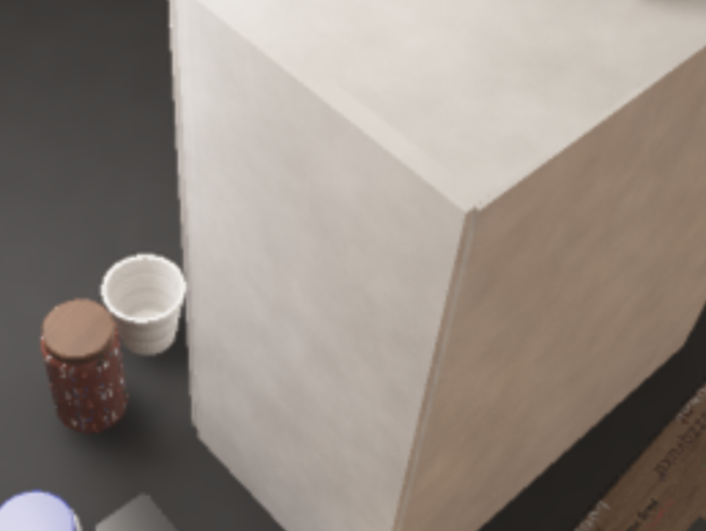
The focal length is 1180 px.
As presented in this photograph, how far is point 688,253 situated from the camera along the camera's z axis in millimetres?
1136

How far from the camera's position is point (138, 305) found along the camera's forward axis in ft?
4.49

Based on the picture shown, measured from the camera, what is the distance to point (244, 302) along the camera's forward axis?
99.6 centimetres

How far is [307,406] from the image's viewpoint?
101.3 centimetres

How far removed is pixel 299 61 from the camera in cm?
75.7

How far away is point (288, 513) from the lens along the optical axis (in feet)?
3.91

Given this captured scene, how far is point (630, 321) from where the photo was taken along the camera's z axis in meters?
1.15

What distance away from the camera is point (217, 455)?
126.8 cm
